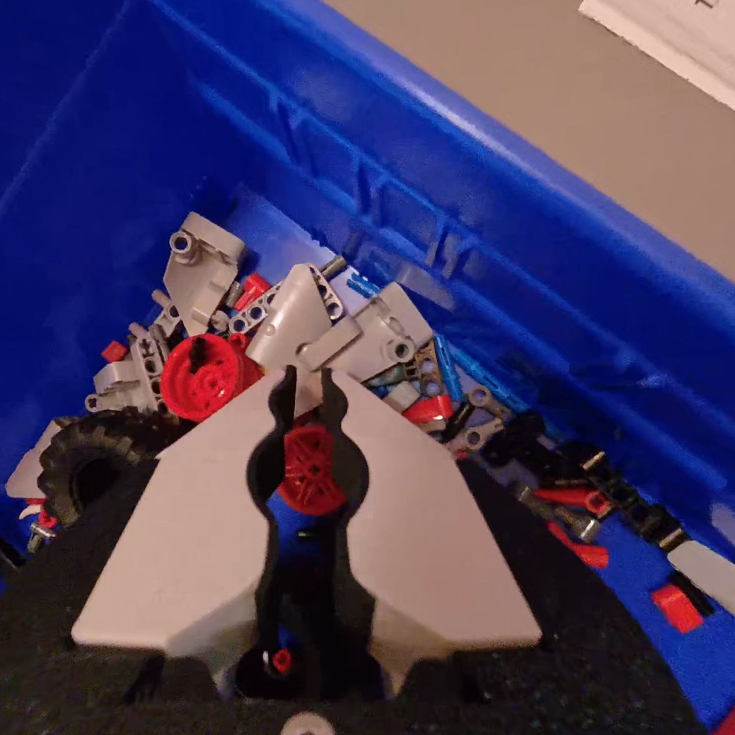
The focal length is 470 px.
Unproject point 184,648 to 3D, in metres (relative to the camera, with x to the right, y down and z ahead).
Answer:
(-0.025, 0.038, 0.057)

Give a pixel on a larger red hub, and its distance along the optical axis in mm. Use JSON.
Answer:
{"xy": [206, 382], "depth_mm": 160}

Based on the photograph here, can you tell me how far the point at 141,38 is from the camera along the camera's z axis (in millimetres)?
115

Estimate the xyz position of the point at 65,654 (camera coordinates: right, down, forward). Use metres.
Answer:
(-0.040, 0.038, 0.053)

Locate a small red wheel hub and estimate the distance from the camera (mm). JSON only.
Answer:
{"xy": [308, 468], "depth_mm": 153}

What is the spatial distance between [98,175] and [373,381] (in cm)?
10.4

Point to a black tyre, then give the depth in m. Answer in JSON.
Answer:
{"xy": [91, 461], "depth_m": 0.145}

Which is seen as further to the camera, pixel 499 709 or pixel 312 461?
pixel 312 461

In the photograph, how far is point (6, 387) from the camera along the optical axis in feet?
0.46

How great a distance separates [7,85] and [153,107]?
3.9cm

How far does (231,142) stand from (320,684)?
6.92 inches

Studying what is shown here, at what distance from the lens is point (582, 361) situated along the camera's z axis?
119 millimetres

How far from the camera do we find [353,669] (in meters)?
0.15

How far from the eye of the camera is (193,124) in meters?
0.14

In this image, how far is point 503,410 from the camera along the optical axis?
0.562 feet

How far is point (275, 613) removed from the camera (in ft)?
0.49

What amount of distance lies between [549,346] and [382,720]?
9.8cm

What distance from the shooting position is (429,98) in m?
0.08
